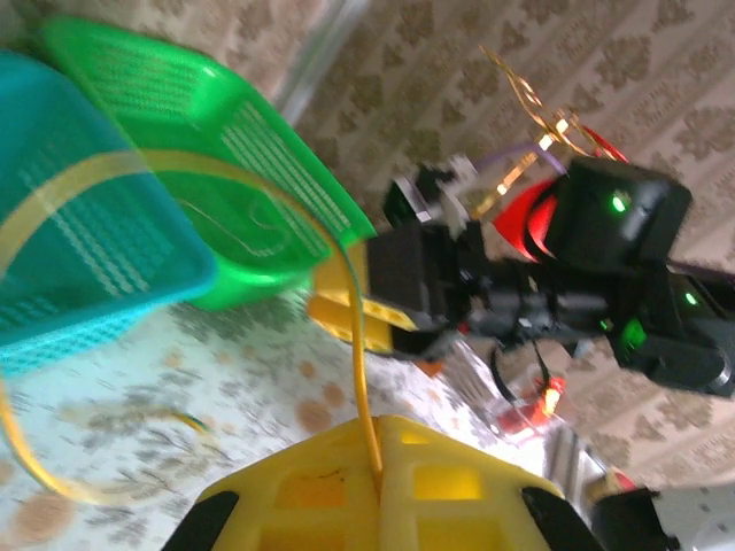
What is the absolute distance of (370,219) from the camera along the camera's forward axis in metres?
0.83

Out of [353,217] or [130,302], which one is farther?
[353,217]

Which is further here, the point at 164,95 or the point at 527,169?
the point at 527,169

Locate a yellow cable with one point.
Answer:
(358,333)

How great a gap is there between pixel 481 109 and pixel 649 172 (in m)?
0.47

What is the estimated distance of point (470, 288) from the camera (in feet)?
0.84

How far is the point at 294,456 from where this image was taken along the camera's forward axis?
0.245ft

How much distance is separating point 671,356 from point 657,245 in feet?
0.22

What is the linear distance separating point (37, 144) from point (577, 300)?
45.3 centimetres

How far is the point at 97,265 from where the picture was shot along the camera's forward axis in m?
0.38

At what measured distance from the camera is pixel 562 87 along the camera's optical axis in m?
0.63

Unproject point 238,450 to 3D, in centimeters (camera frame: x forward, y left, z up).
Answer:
(36.6, 11.0, -14.3)

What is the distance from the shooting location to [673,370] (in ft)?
0.87

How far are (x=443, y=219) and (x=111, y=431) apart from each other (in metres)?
0.28

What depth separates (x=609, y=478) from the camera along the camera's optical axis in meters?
0.62

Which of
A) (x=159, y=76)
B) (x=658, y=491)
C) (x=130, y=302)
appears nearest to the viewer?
(x=130, y=302)

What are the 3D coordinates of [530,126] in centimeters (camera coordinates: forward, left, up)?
(66.5, -23.7, 22.3)

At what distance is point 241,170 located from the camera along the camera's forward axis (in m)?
0.62
